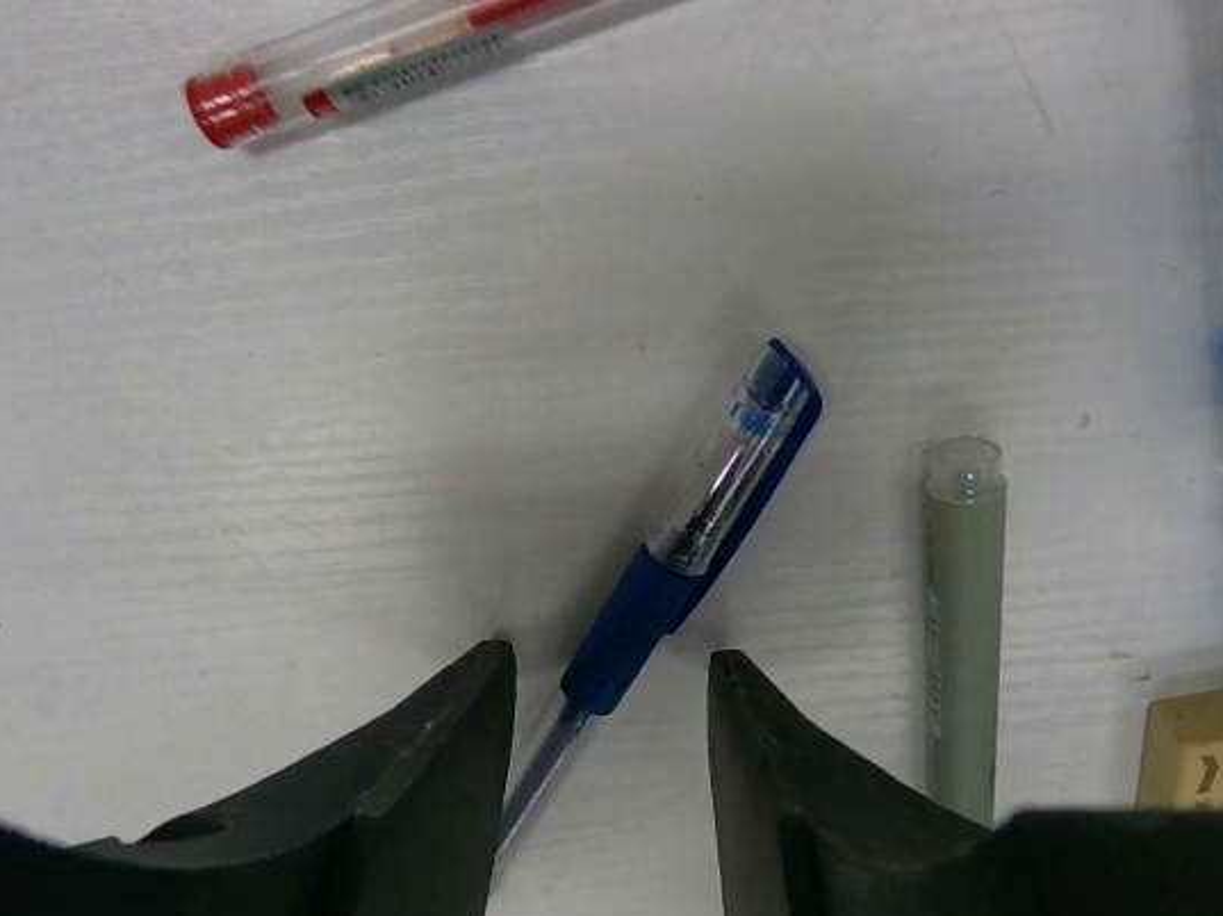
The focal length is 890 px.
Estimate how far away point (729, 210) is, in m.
0.114
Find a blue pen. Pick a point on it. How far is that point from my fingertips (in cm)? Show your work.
Where the fingertips would meet: at (607, 662), depth ≈ 14.9 cm
Blue pen: at (743, 461), depth ≈ 13.1 cm
Ahead = object depth − fingertip depth = 13.1 − 14.9 = -1.8 cm
Right of the fingertips ≈ 2.1 cm
Down from the fingertips ≈ -3.1 cm
Straight-line distance = √(ahead² + right² + down²) = √((-1.8)² + 2.1² + (-3.1)²) = 4.2 cm
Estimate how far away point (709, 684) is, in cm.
14.4
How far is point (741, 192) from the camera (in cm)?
11.3
